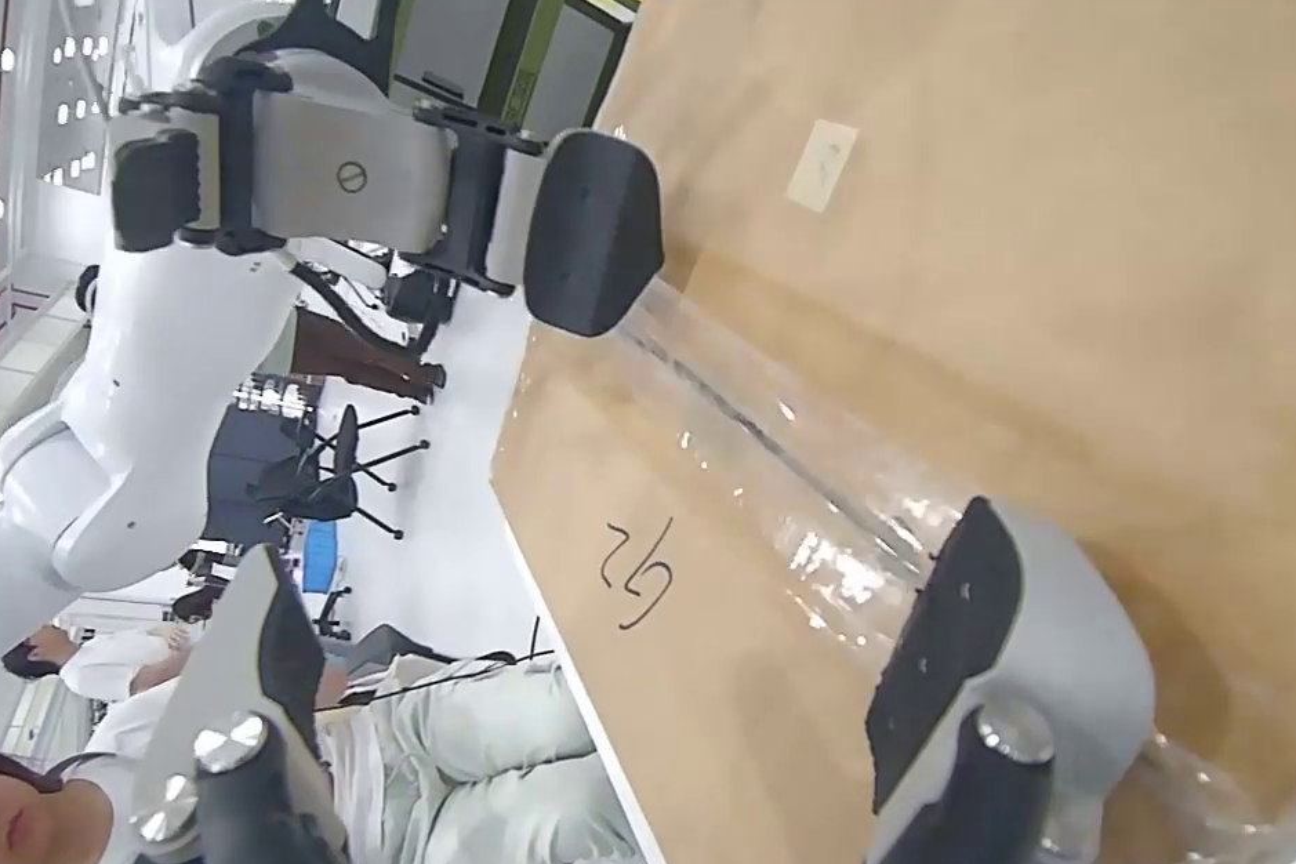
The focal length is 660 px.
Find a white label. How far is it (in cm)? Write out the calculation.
Pixel: (828, 145)
Endpoints: (803, 206), (838, 124)
Apparent span = √((838 - 803)² + (206 - 124)²) = 89 px
Physical span ≈ 2.1 cm
Depth = focal length × physical span / apparent span = 660 × 2.1 / 89 = 15.6 cm
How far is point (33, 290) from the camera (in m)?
5.30
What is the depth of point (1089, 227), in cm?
10.3
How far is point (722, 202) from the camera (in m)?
0.19
